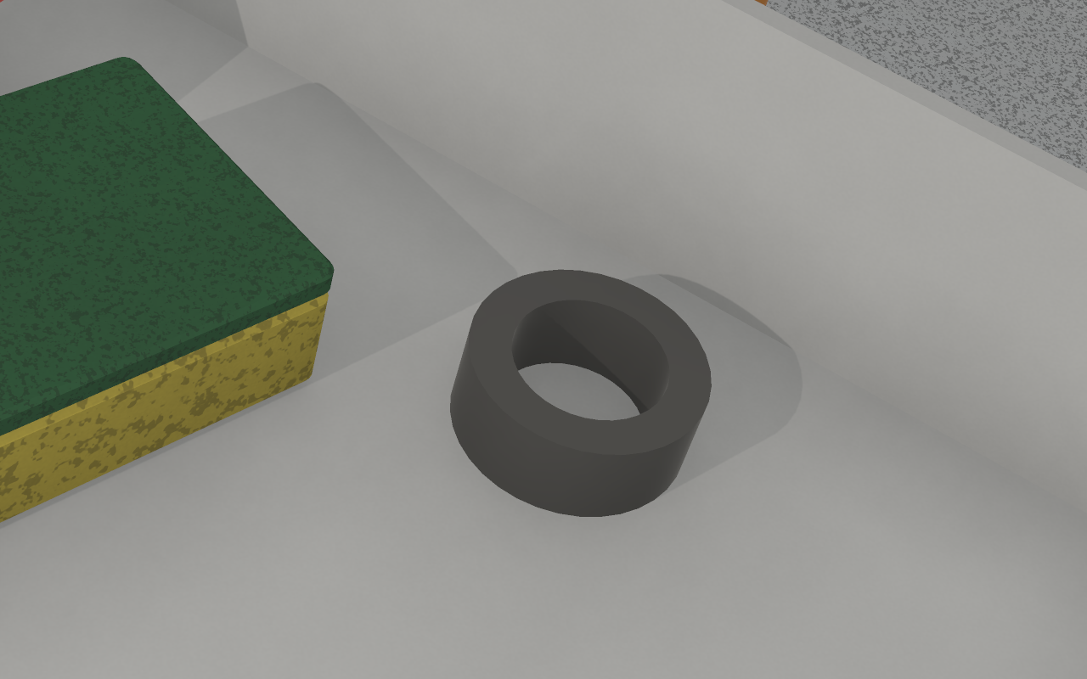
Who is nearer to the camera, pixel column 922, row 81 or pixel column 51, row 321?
Pixel column 51, row 321 is closer to the camera.
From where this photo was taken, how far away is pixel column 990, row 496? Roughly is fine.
It's about 0.42 m away.
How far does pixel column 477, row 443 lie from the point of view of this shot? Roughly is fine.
Around 0.39 m.
